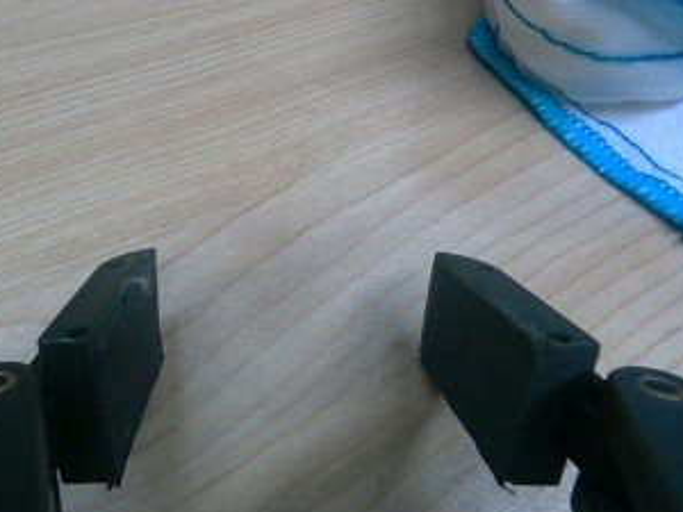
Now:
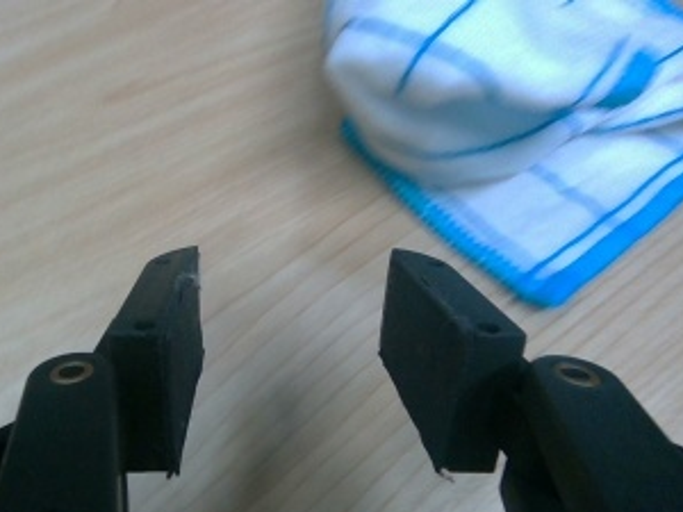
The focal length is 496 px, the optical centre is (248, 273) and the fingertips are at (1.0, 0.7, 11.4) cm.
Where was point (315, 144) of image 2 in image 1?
[438, 52]
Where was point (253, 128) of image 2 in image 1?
[368, 28]
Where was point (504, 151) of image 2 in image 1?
out of view
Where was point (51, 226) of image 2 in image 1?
[128, 106]
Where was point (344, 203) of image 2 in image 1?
[475, 116]
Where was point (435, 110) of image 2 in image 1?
[616, 2]
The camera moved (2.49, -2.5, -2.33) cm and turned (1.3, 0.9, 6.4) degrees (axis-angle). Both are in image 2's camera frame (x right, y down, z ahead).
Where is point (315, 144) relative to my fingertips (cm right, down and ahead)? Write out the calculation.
Same point in image 1: (438, 52)
Lens distortion: small
With the camera's turn undone = (438, 52) rotated by (-1.3, -0.9, -6.4) degrees = (403, 48)
Disparity in y = 48 − 144 = -96 px
Pixels from centre = 48 − 273 = -225 px
Depth = (focal length × move down − pixels from centre × move ahead) ÷ disparity = (496 × (-2.5) − (-225) × (-2.33)) ÷ (-96) = (-1240 − 524.25) ÷ (-96) = -1764.25 ÷ (-96) = 18.4 cm
Right of the camera = (x − centre x) × depth ÷ focal length = (315 − 248) × 18.4 ÷ 496 = 2.5 cm
Down from the camera = (y − centre y) × depth ÷ focal length = (144 − 273) × 18.4 ÷ 496 = -4.8 cm
Offset = (right, down, depth) − fingertips = (2.5, -4.8, 18.4) − (1.0, 0.7, 11.4) = (1.5, -5.5, 7.0) cm
Is that point where the fingertips would close? no
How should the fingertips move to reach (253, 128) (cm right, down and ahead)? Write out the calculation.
Same point in image 1: (368, 28)
Lens distortion: small
With the camera's turn undone = (368, 28) rotated by (-1.3, -0.9, -6.4) degrees = (332, 31)
Disparity in y = 31 − 128 = -97 px
Pixels from centre = 31 − 273 = -242 px
Depth = (focal length × move down − pixels from centre × move ahead) ÷ disparity = (496 × (-2.5) − (-242) × (-2.33)) ÷ (-97) = (-1240 − 563.86) ÷ (-97) = -1803.86 ÷ (-97) = 18.6 cm
Right of the camera = (x − centre x) × depth ÷ focal length = (253 − 248) × 18.6 ÷ 496 = 0.2 cm
Down from the camera = (y − centre y) × depth ÷ focal length = (128 − 273) × 18.6 ÷ 496 = -5.4 cm
Offset = (right, down, depth) − fingertips = (0.2, -5.4, 18.6) − (1.0, 0.7, 11.4) = (-0.8, -6.1, 7.2) cm
Is that point where the fingertips would close? no
